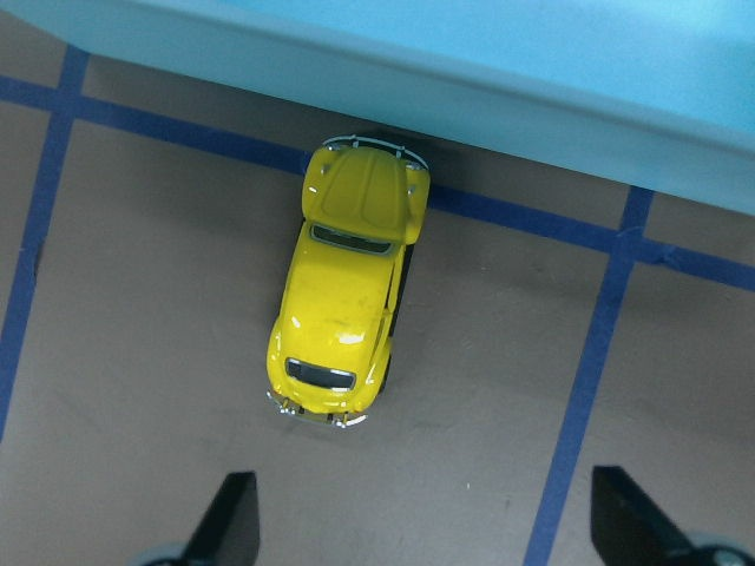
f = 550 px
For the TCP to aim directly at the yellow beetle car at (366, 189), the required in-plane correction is 0.017 m left and 0.089 m up.
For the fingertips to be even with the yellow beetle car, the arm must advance 0.051 m.
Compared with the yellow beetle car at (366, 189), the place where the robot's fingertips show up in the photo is lower.
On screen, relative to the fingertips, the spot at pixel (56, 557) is lower.
